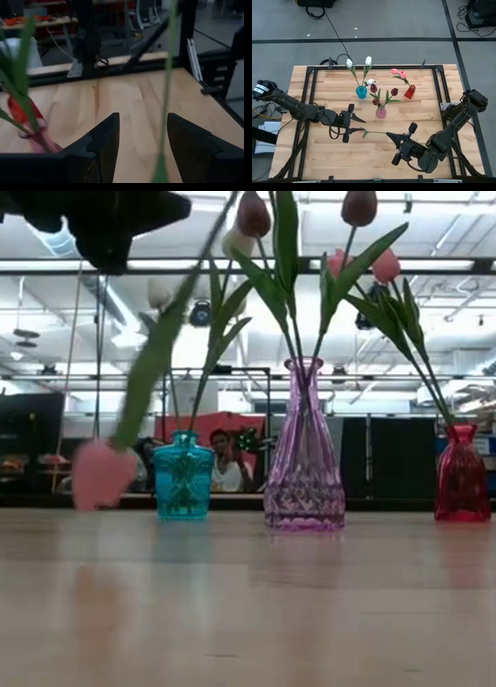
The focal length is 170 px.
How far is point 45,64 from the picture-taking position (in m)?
2.854

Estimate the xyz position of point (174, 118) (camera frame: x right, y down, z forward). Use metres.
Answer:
(0.031, 0.016, 0.094)

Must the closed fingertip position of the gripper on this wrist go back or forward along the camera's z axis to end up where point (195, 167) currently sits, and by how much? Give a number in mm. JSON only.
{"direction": "back", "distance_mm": 40}

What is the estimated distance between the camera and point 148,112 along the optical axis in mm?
438

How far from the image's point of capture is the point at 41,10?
276.0 cm

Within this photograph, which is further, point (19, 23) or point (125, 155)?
point (19, 23)

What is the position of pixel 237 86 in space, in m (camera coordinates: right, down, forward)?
(1.401, -0.059, 1.905)

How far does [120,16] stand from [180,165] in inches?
130.14

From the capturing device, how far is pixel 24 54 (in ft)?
0.492

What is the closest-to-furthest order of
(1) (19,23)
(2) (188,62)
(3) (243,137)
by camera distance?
(3) (243,137) < (2) (188,62) < (1) (19,23)

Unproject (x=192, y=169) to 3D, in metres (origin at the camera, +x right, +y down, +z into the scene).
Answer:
(0.032, 0.035, 0.072)

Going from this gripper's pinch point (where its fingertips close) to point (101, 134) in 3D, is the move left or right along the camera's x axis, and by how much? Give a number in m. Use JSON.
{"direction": "left", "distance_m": 0.025}

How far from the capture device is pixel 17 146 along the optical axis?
39.0cm

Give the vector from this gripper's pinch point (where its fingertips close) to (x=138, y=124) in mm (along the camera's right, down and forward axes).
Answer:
(25, 61, 295)

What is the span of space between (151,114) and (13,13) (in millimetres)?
3318

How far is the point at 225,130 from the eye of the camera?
1.167ft

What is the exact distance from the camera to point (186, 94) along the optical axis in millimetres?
482

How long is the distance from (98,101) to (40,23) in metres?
2.366

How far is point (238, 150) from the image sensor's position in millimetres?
59

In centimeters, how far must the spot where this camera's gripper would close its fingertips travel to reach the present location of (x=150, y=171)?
23.3

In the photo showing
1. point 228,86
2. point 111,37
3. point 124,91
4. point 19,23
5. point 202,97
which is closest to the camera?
point 202,97

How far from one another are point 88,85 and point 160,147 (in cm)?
36.0

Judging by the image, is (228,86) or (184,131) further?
(228,86)

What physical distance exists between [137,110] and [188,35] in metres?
0.339

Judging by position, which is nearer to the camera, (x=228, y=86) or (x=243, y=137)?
(x=243, y=137)

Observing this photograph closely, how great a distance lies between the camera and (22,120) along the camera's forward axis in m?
0.422

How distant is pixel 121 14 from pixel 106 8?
299mm
